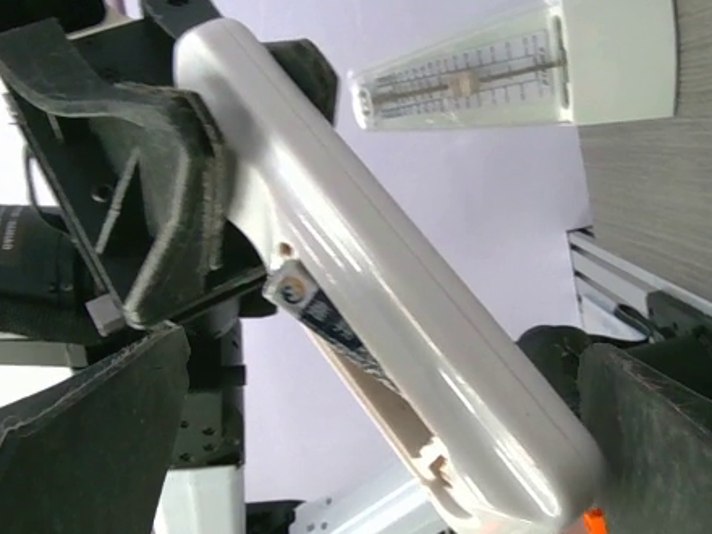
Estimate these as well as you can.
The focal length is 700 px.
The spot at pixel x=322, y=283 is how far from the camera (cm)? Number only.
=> 14.1
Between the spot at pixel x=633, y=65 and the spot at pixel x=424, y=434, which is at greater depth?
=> spot at pixel x=633, y=65
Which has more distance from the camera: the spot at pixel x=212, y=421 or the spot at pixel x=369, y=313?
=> spot at pixel x=212, y=421
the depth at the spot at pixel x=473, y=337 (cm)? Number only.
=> 12.6
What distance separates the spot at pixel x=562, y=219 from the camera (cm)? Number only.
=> 72.7
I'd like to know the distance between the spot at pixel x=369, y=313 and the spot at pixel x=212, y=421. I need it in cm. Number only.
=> 22.1
